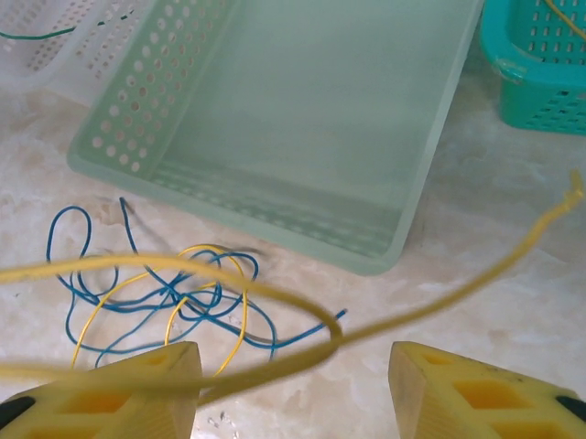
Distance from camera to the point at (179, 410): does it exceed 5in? No
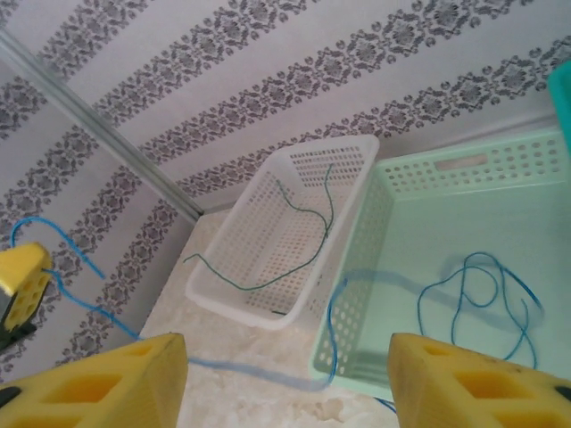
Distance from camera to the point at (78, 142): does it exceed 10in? Yes
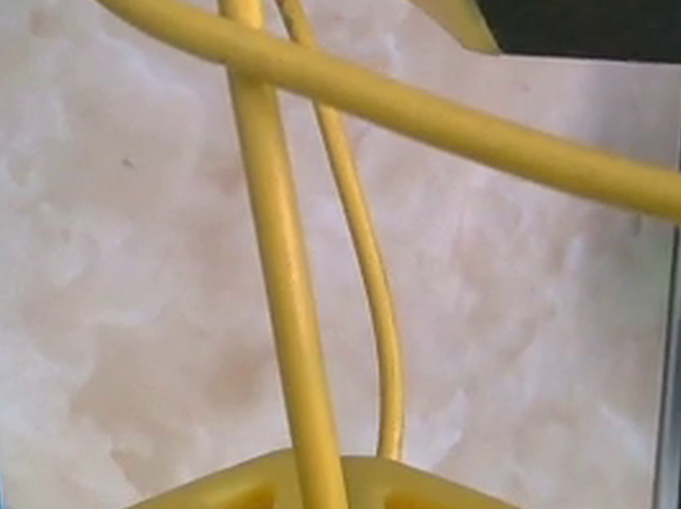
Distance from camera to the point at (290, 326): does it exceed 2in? Yes
